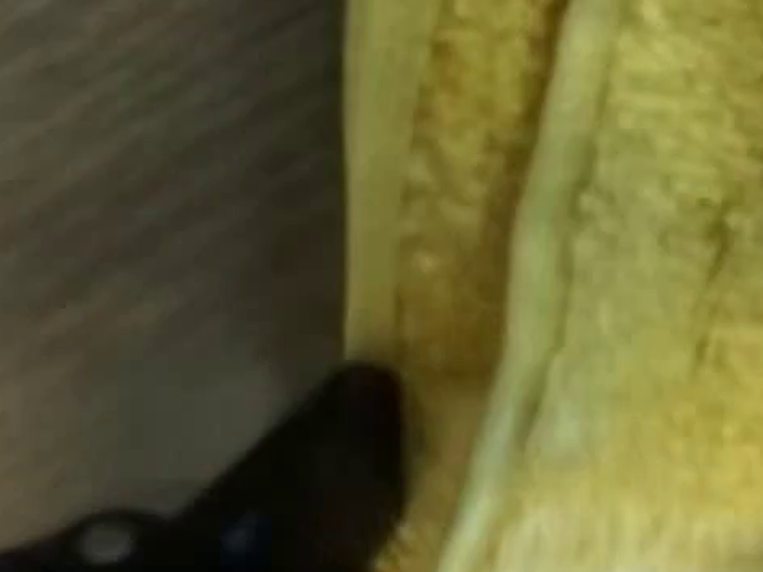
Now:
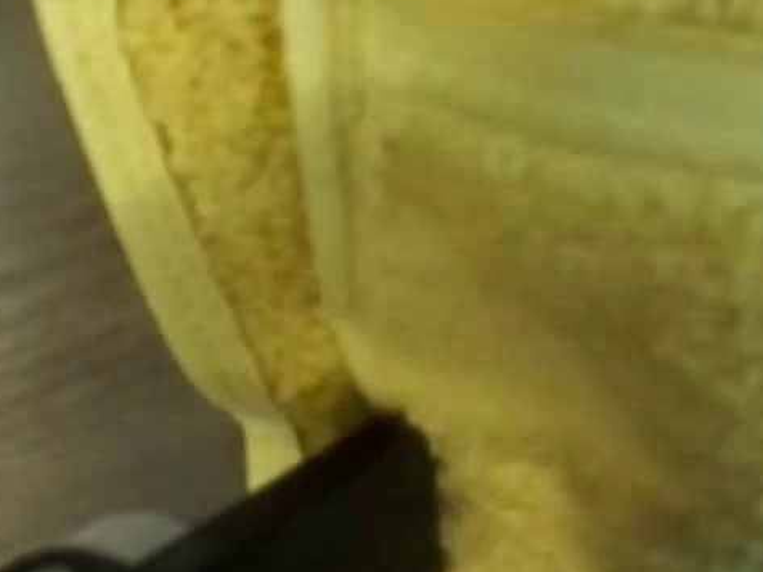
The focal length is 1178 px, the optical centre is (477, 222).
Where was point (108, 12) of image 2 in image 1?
moved
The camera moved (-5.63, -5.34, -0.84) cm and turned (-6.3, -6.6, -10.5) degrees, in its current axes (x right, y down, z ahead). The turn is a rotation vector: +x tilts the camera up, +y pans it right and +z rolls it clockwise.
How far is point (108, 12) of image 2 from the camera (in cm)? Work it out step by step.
Match in image 1: it moved, so can't triangulate
Estimated depth: about 11.1 cm
